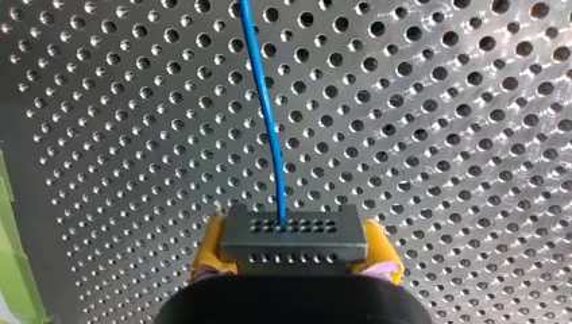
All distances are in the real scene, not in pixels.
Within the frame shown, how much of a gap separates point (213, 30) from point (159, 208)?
157 millimetres

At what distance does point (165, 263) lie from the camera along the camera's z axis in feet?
1.199

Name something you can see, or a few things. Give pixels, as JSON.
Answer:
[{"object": "connector", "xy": [294, 236]}]

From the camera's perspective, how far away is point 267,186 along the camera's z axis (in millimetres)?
300

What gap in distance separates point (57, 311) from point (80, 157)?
0.213 metres

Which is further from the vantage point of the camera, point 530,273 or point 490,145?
point 530,273

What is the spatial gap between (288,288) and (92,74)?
245mm

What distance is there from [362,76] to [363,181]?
7.6cm

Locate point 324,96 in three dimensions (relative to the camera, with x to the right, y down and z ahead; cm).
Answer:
(2.3, -4.8, 25.5)

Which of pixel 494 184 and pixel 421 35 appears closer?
pixel 421 35

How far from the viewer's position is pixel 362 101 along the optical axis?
0.835ft

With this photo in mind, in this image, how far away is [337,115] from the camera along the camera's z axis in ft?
0.855

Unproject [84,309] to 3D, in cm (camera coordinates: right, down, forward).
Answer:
(-20.9, 14.0, 42.0)

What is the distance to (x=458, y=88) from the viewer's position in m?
0.240

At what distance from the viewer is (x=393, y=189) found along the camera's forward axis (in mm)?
285

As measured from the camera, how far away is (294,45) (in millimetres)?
240

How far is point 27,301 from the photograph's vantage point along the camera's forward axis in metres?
0.428

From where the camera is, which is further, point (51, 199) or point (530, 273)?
point (51, 199)
